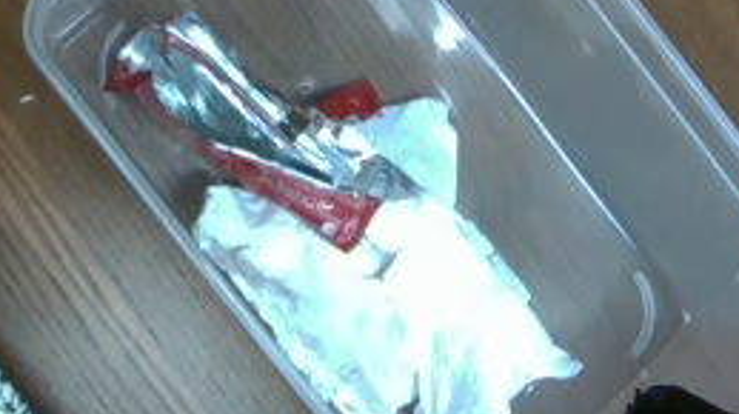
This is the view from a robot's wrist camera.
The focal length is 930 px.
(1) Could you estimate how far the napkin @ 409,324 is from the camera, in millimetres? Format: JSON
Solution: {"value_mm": 425}
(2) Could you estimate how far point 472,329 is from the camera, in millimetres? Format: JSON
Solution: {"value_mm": 432}
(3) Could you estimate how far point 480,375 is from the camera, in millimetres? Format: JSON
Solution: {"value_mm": 437}
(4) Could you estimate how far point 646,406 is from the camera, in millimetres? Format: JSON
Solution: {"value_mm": 102}
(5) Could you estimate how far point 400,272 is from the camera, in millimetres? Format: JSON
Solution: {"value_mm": 417}
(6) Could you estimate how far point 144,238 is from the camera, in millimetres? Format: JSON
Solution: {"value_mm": 403}
